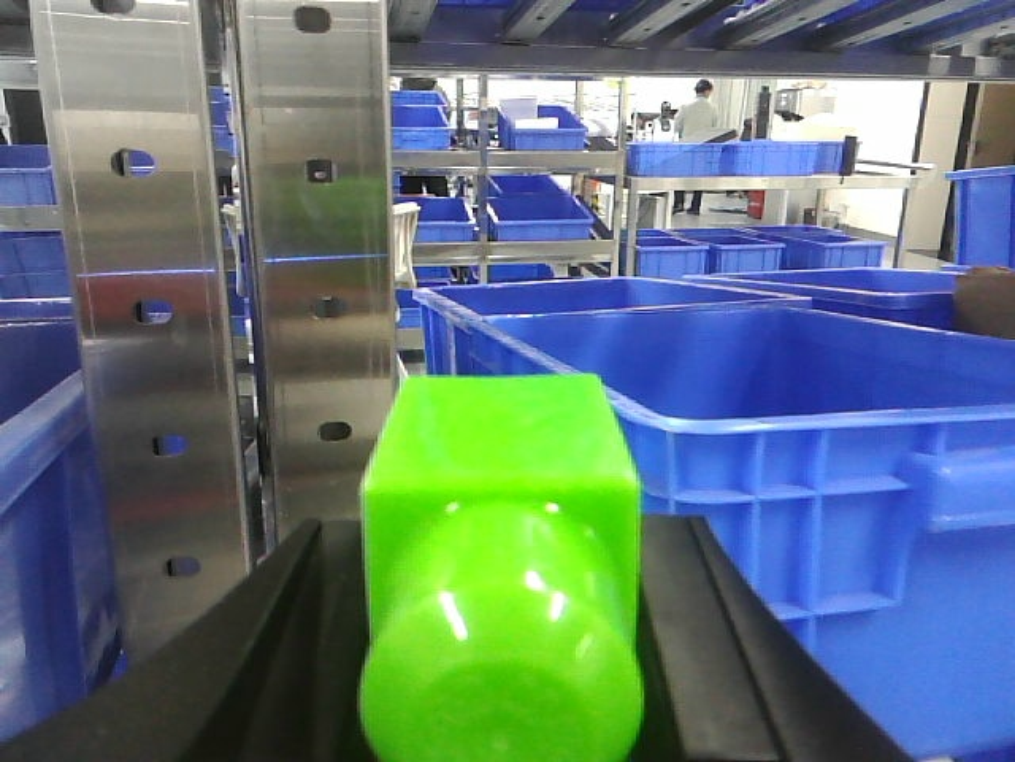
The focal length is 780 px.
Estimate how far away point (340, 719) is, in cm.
8.6
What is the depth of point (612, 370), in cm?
71.5
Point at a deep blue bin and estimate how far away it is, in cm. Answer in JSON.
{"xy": [827, 477], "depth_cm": 29.1}
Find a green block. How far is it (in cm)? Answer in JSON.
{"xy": [500, 459], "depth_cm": 9.0}
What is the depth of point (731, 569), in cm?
9.4
